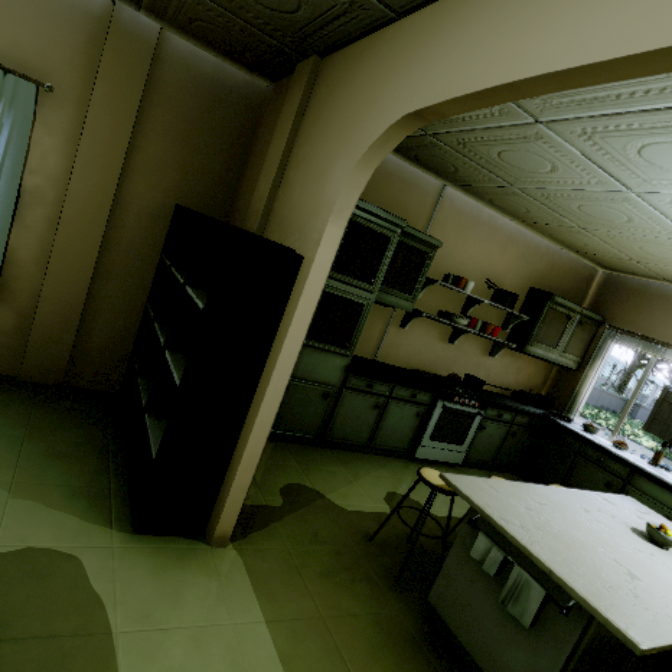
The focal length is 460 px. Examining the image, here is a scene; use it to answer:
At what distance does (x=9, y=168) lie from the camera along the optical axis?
307cm

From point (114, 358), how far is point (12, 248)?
1097 mm

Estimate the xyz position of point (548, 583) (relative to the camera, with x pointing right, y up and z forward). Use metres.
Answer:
(0.95, -1.11, 2.10)

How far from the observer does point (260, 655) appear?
1.99 metres

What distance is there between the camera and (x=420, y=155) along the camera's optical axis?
4.05 meters

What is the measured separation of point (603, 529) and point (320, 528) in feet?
5.63

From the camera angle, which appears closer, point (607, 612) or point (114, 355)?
point (607, 612)

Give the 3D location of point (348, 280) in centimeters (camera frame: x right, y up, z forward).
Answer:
(10, 47, 398)

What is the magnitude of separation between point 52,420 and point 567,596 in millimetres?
3215

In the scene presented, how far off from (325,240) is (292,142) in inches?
39.1

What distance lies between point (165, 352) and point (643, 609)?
2.64 meters

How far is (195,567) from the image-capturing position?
2329mm

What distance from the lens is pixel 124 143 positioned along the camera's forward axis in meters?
3.34

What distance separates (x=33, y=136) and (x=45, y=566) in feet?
9.09

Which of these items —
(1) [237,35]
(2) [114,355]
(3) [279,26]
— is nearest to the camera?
(3) [279,26]

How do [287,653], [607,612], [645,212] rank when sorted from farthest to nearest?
[645,212], [287,653], [607,612]

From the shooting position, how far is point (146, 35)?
10.5ft

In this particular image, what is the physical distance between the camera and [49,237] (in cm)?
334

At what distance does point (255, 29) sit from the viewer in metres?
2.75

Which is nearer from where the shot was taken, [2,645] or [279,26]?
[2,645]

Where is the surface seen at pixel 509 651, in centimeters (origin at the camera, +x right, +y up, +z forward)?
(81, -147, 217)

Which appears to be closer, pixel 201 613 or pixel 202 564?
pixel 201 613

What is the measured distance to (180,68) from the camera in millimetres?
3397
